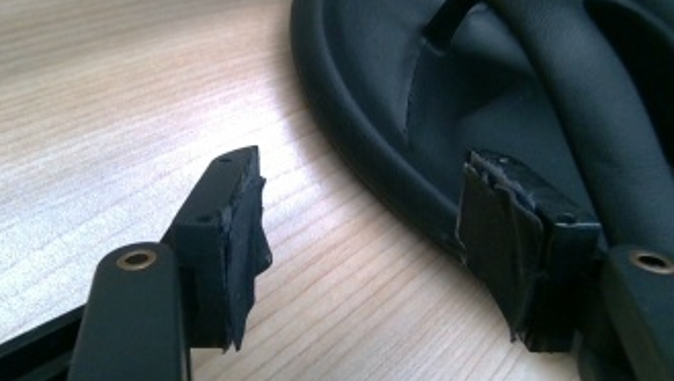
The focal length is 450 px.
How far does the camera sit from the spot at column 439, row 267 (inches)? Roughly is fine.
Around 7 in.
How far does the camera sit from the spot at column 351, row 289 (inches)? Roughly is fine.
Around 6 in.
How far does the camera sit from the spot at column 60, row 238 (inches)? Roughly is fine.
Around 5 in.
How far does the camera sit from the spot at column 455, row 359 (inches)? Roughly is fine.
Around 6 in.
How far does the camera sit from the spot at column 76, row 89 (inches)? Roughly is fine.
Around 5 in.
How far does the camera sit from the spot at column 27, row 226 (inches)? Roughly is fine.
Around 5 in.
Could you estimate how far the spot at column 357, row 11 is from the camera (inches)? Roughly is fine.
The depth is 7 in.
